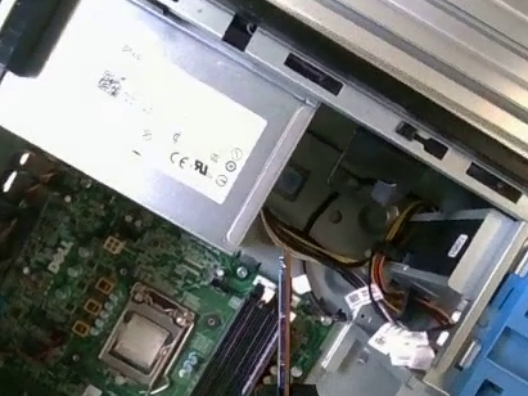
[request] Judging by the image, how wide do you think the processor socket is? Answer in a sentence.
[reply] A grasp on the processor socket requires a jaw opening of about 49 mm.
